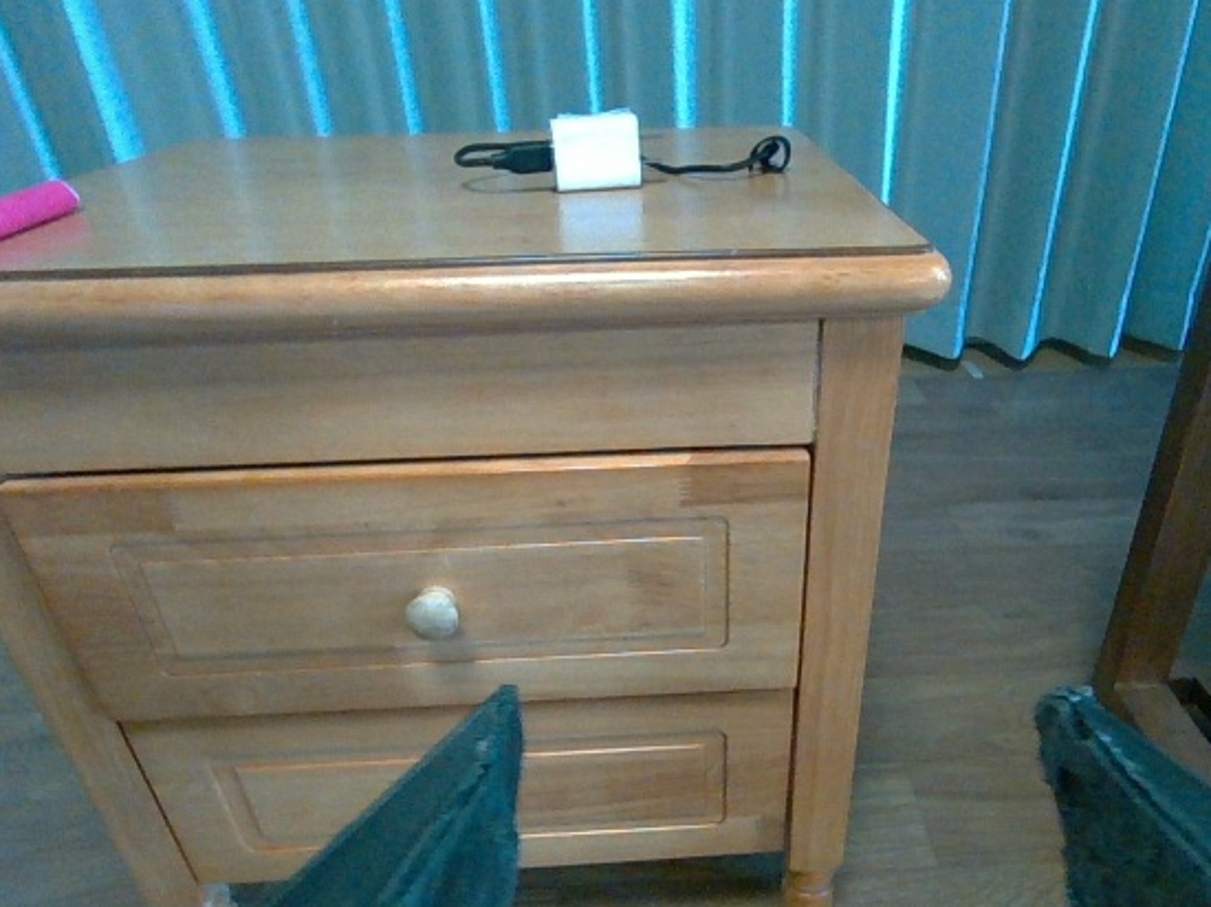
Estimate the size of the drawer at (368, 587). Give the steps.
Real size ≈ 37.3 cm
Edge pixels: (47, 600), (801, 570)
Apparent size = √((801 − 47)² + (600 − 570)²) = 755 px
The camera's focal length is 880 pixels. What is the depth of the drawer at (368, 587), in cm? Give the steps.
Distance from the camera = focal length × real size ÷ apparent size = 880 × 37.3 ÷ 755 = 43.5 cm
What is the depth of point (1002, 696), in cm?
88.0
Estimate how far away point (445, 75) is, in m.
1.401
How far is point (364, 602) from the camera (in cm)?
44.0
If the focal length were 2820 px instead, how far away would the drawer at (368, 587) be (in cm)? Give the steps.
Distance from the camera = focal length × real size ÷ apparent size = 2820 × 37.3 ÷ 755 = 139.3 cm
